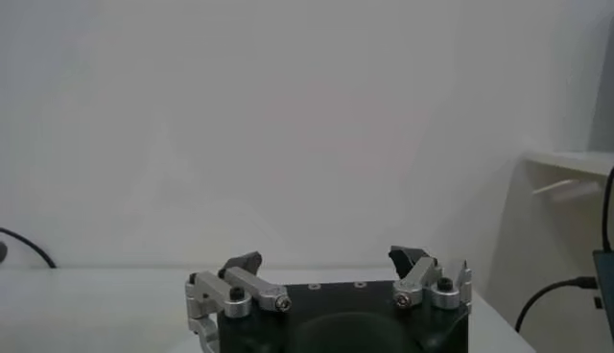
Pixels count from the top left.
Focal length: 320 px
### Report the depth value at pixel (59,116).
Approx. 19.9 in.

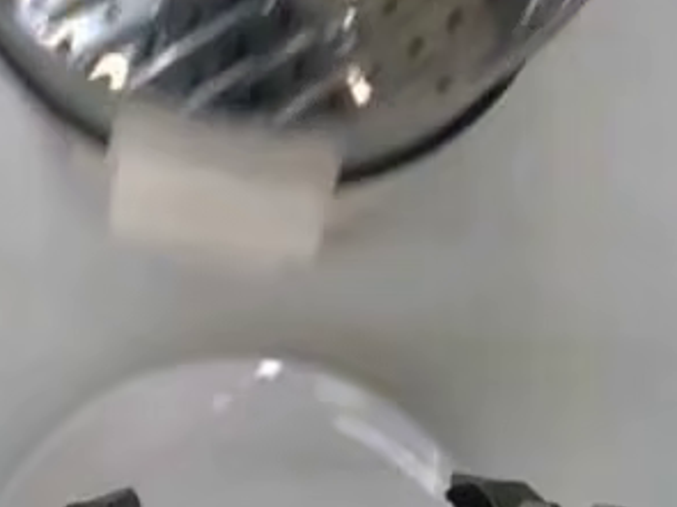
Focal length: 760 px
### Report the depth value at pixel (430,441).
Approx. 18.2 in.

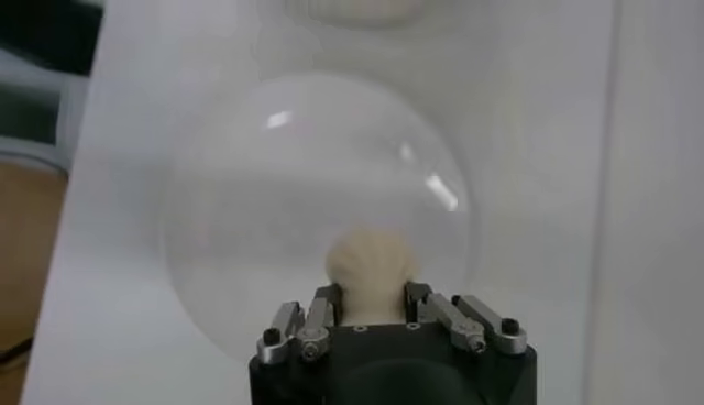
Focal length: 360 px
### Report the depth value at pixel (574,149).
Approx. 18.1 in.

